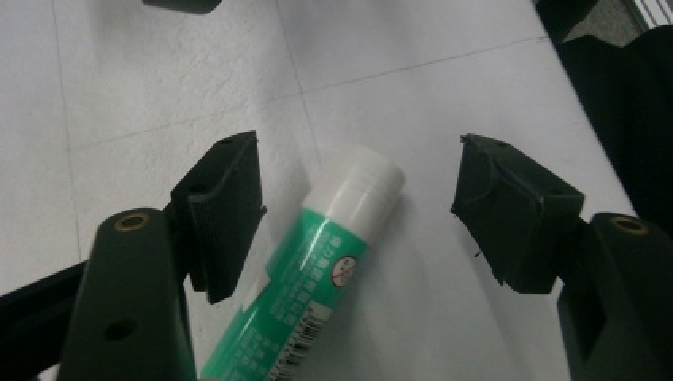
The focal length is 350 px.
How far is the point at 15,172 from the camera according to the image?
130 mm

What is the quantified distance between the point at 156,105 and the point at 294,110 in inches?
2.18

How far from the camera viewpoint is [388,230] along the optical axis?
0.417ft

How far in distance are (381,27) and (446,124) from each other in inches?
2.02

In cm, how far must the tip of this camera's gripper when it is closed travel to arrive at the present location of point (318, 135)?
3.5

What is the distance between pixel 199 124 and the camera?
13.5 centimetres

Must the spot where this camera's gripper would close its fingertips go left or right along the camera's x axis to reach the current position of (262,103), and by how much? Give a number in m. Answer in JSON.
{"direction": "left", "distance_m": 0.034}

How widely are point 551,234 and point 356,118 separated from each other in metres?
0.082

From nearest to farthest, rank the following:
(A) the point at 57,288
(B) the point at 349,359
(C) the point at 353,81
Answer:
(A) the point at 57,288 → (B) the point at 349,359 → (C) the point at 353,81

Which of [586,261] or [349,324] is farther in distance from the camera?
[349,324]

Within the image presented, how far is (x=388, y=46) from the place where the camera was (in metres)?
0.146

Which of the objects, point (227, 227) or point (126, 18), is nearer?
point (227, 227)

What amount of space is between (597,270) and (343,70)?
111 mm

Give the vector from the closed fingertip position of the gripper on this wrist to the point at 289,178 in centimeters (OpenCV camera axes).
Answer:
(-2.3, 0.0, 2.4)

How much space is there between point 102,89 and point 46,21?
4.3 cm

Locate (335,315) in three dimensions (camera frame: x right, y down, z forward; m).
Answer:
(0.000, 0.043, 0.120)

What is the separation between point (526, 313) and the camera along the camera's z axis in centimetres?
12.0

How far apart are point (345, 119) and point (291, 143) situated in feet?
0.077

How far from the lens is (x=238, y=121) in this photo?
136 millimetres

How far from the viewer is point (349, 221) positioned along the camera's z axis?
101mm

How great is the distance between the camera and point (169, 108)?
0.137 metres

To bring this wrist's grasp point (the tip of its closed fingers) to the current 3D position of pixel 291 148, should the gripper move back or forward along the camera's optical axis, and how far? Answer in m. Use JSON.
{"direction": "forward", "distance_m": 0.026}

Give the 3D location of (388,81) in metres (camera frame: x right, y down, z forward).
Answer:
(0.021, -0.045, 0.142)

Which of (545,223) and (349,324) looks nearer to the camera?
(545,223)

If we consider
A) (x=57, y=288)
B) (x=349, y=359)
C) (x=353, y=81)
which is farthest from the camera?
(x=353, y=81)

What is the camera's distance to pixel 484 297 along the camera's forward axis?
0.121 meters

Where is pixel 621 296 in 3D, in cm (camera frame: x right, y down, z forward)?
(4.9, 1.8, 5.9)
